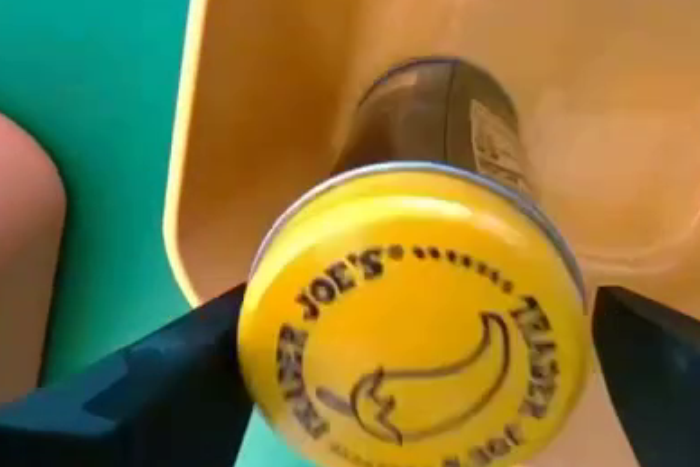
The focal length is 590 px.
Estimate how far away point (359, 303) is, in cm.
7.5
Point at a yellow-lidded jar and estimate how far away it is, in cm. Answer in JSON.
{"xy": [415, 341], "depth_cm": 7.7}
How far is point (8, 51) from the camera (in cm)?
19.8
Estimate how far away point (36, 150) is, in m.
0.207
